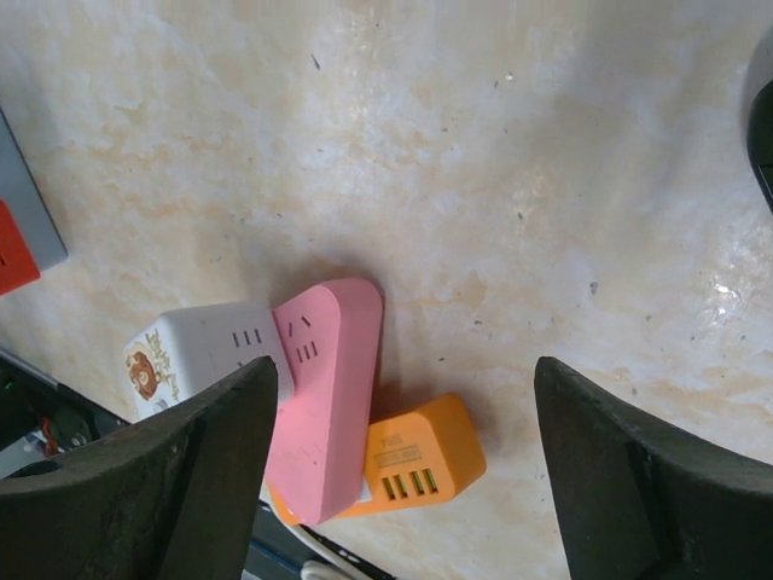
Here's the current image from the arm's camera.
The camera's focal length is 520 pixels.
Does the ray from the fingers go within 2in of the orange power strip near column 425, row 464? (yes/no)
No

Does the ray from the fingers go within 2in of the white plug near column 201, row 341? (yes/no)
No

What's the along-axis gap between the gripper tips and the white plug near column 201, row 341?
About 5.8cm along the axis.

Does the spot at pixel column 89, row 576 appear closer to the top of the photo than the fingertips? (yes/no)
No.

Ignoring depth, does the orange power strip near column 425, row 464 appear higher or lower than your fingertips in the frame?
The orange power strip near column 425, row 464 is lower in the frame.

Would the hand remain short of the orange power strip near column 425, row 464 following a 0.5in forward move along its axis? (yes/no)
Yes

